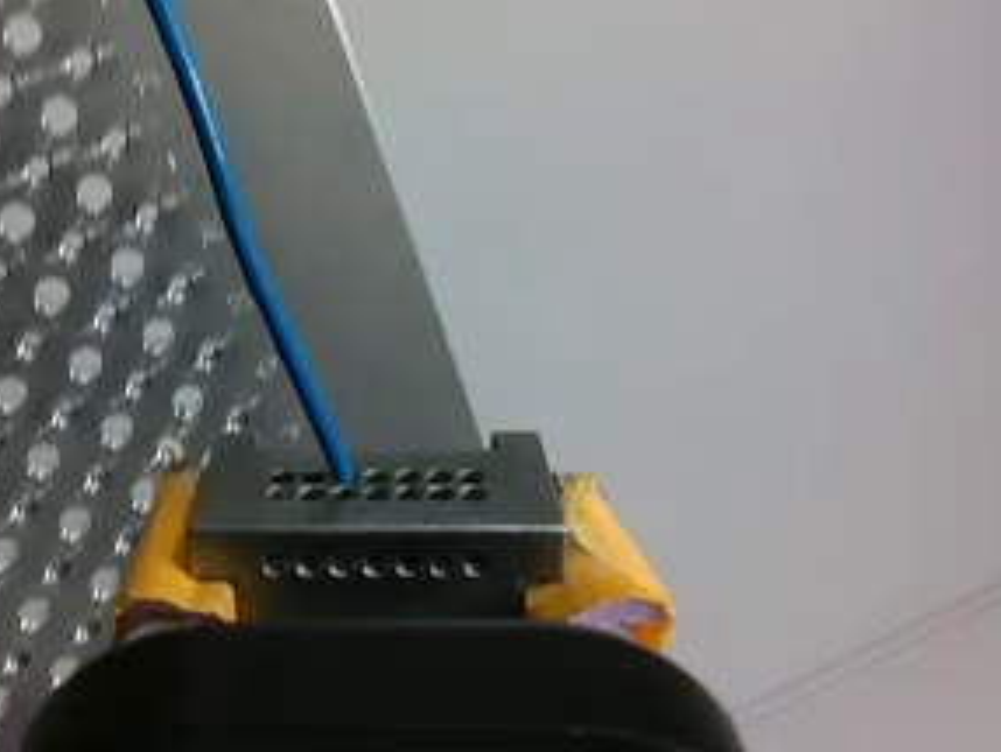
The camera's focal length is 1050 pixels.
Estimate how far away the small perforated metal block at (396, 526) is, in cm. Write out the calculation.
Real size ≈ 4.0 cm
Opposite edges: (194, 526), (565, 526)
Size in the image = 565 - 194 = 371 px
Depth = focal length * real size / size in the image = 1050 * 4.0 / 371 = 11.3 cm
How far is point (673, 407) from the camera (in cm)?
32.5
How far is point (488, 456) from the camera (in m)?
0.13
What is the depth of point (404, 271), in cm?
28.2
